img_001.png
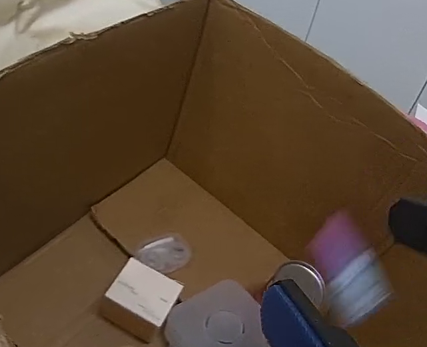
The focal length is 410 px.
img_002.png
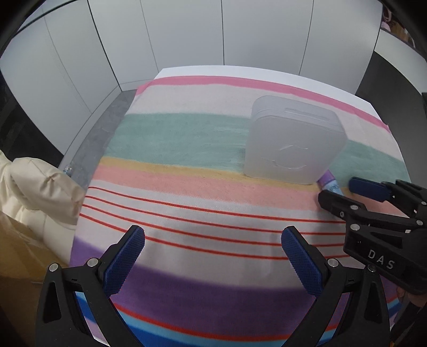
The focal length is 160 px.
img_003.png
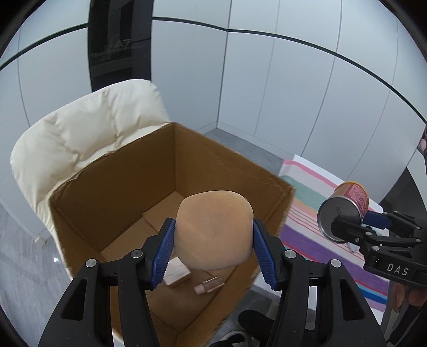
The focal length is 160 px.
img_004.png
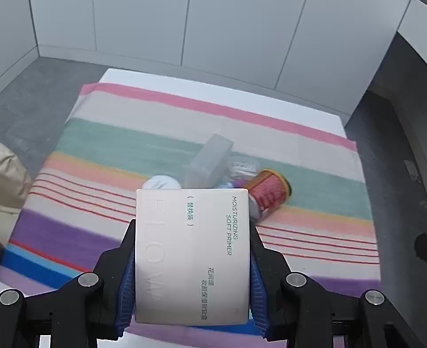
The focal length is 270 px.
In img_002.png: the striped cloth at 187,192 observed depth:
0.157 m
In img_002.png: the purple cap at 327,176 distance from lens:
0.140 m
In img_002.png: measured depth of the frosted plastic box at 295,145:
0.111 m
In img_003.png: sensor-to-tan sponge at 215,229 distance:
0.111 m
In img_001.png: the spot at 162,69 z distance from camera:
0.352 m
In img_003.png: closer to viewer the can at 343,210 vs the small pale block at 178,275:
The can
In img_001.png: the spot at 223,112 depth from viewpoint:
0.410 m
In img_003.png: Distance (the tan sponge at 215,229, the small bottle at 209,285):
0.250 m
